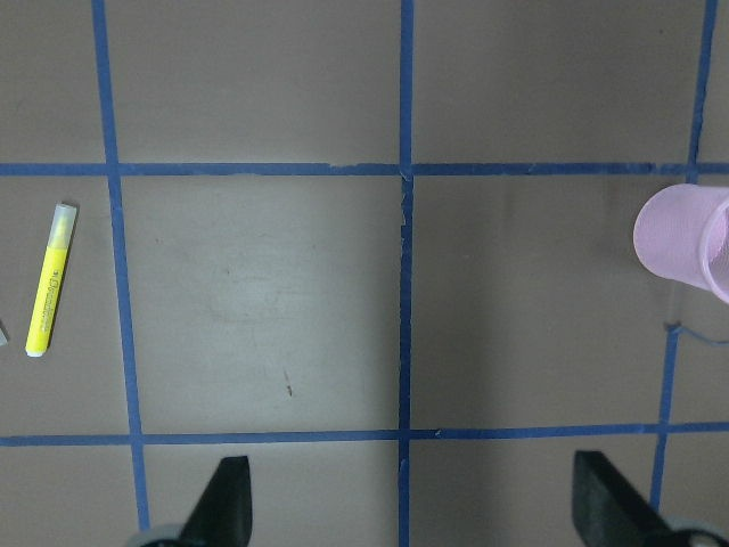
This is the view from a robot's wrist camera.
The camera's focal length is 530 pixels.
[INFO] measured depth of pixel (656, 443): 0.494 metres.
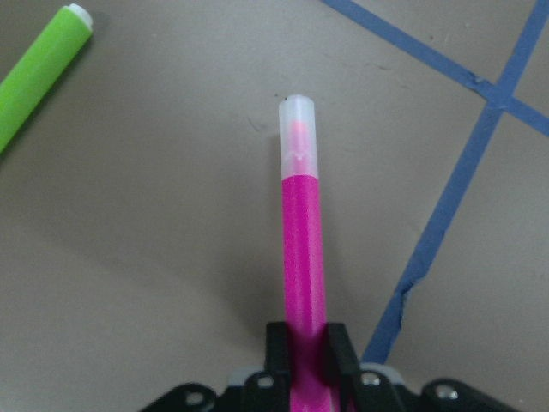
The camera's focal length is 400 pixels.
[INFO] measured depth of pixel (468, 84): 0.206 metres.
